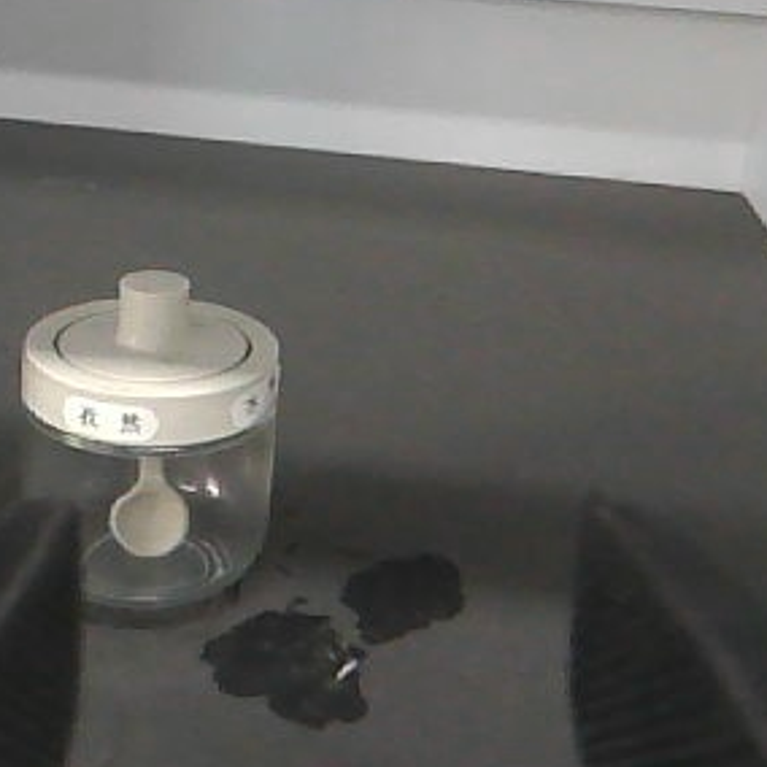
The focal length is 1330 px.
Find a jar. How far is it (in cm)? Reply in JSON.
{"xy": [152, 384], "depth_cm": 39.1}
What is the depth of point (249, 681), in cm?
39.5
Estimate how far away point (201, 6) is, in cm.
96.1
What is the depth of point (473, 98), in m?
0.960
